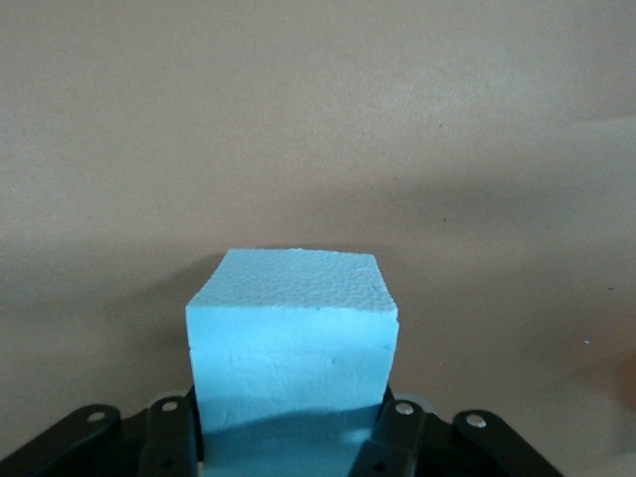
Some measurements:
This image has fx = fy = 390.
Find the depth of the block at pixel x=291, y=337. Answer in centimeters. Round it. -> I'd estimate 10 cm.
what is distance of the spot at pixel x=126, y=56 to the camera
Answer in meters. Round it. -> 0.15 m from the camera.
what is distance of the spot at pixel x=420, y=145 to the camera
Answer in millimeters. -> Roughly 184 mm from the viewpoint.
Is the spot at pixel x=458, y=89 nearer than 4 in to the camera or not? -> No.
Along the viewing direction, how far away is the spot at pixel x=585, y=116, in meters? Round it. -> I'd estimate 0.20 m.
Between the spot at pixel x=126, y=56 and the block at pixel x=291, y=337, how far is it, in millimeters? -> It's about 134 mm.
